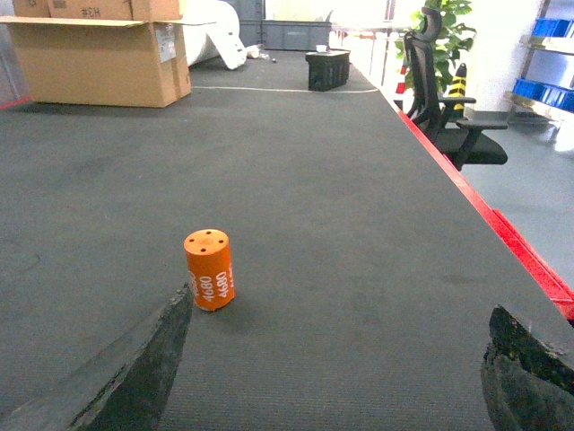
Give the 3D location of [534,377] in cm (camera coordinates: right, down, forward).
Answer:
(5.2, 3.3, 7.8)

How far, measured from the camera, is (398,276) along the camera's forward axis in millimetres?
452

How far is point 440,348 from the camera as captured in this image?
14.07 inches

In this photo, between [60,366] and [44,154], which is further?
[44,154]

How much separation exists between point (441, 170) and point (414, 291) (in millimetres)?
434

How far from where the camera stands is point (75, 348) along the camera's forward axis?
347mm

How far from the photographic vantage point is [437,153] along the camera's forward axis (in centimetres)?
86.2

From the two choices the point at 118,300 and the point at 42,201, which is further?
the point at 42,201

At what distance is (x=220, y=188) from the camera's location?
66.2 cm

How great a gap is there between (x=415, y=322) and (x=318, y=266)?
0.447ft

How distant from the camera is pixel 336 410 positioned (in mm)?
304

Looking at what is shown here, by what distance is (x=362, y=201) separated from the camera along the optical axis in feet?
2.080

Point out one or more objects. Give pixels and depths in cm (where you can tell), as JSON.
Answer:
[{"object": "orange cap", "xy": [208, 270], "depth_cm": 36.0}, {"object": "office chair", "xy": [444, 100]}]

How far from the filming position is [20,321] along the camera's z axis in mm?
374

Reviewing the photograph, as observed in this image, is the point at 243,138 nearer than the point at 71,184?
No

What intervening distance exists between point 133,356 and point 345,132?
96.2 cm

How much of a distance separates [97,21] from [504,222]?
111.8cm

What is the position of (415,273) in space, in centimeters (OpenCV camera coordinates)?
(15.5, 6.3, 45.7)
